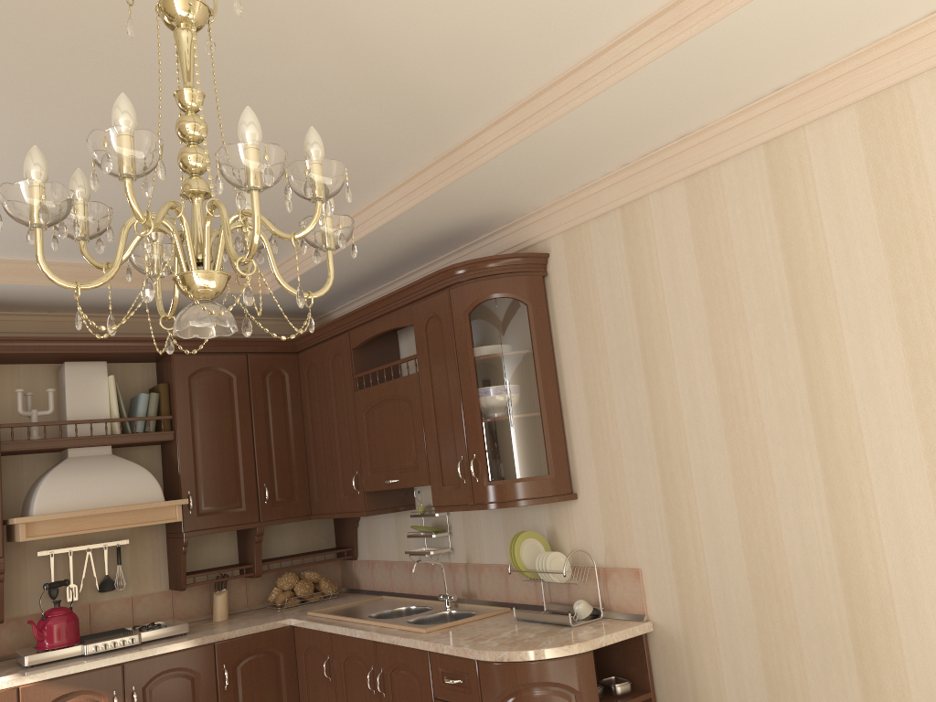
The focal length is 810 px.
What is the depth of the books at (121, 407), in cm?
419.5
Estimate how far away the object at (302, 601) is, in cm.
450.7
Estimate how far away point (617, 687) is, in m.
2.958
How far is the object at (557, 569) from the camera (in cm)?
318.7
